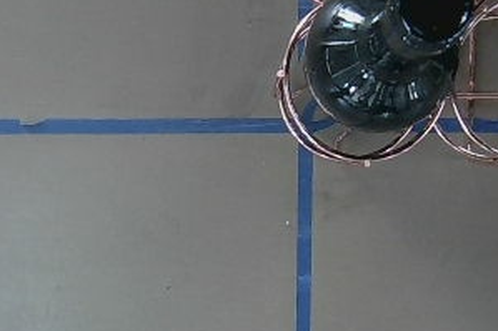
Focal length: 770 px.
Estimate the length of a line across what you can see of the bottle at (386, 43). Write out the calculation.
Physical size ≈ 6.8 cm
Opposite edges: (312, 24), (457, 63)
Size in the image = √((457 − 312)² + (63 − 24)²) = 150 px
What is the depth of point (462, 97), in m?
0.509
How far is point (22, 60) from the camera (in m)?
0.507
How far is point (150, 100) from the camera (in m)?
0.511
